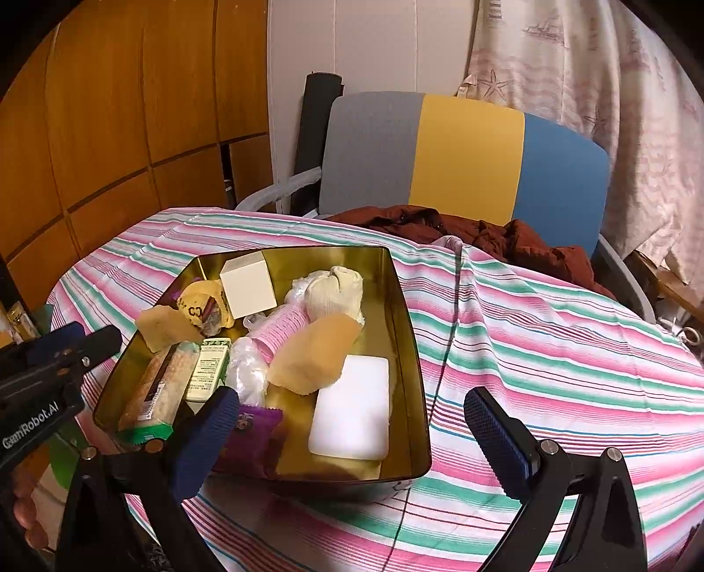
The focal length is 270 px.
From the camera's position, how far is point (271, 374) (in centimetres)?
21.6

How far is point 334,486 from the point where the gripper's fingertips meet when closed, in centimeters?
6.8

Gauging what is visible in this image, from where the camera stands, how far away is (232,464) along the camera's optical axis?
0.153 meters

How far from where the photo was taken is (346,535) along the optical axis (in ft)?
0.452

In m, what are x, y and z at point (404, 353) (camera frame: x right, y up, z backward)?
(0.049, -0.042, -0.242)

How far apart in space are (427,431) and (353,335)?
97 millimetres

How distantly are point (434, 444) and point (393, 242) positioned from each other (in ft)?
1.160

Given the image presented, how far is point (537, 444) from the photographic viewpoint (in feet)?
0.206

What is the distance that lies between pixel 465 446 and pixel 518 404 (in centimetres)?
8.2

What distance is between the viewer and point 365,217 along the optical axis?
0.691m

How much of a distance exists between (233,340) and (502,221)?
90.0 centimetres

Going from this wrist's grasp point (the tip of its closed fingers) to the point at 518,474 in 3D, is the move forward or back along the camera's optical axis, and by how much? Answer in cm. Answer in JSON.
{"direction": "back", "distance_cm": 7.1}

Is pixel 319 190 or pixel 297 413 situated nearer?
pixel 297 413

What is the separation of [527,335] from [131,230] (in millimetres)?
1008

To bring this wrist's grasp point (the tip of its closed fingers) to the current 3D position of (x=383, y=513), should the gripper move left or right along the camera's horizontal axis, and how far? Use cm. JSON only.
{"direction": "right", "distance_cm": 2.2}

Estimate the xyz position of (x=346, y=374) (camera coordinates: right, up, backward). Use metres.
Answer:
(-0.003, -0.055, -0.222)

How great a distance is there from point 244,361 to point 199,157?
114.4 cm

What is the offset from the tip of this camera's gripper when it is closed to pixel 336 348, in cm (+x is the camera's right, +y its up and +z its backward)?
(-1.2, 0.6, -7.0)

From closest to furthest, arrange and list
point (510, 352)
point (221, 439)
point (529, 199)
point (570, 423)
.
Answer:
point (221, 439) < point (570, 423) < point (510, 352) < point (529, 199)

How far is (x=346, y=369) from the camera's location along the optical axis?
0.226m

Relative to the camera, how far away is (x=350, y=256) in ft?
1.143

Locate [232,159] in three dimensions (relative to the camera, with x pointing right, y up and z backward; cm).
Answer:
(-57.3, 71.4, -107.5)

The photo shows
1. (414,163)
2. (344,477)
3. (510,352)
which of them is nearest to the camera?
(344,477)

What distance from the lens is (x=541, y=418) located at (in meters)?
0.207

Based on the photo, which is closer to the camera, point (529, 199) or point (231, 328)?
point (231, 328)

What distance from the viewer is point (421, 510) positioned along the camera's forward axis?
0.495 ft
